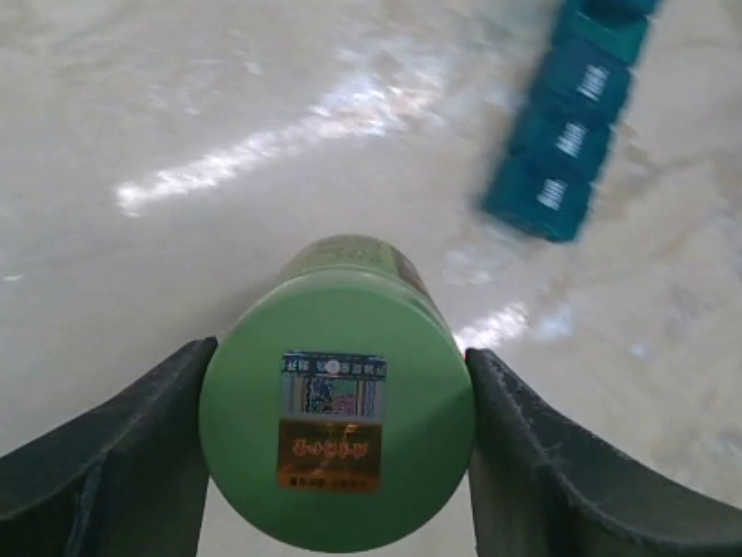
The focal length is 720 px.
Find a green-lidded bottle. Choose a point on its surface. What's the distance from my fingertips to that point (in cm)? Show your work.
Where the fingertips would meet: pixel (340, 356), depth ≈ 14.8 cm
Green-lidded bottle: pixel (338, 396), depth ≈ 12.4 cm
Ahead = object depth − fingertip depth = 12.4 − 14.8 = -2.4 cm
Right of the fingertips ≈ 0.1 cm
Down from the fingertips ≈ 0.3 cm
Straight-line distance = √(ahead² + right² + down²) = √((-2.4)² + 0.1² + 0.3²) = 2.4 cm
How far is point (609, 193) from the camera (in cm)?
34.1
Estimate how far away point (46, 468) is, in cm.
8.1
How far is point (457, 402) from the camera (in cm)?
12.5
